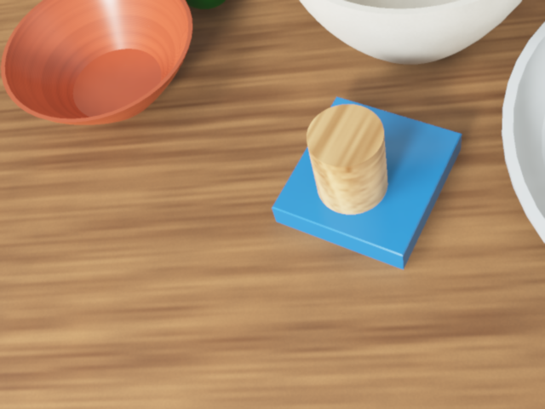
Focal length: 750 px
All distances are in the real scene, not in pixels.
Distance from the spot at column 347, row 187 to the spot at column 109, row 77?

5.9 inches

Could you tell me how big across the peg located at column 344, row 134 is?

1.1 inches

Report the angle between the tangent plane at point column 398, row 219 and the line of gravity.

90°

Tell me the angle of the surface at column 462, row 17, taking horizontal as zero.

82°

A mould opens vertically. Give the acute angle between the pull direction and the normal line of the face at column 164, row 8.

55°

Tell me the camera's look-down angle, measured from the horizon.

57°

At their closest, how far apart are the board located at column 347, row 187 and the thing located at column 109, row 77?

2.6 inches

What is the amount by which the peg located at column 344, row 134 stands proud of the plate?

1.3 inches

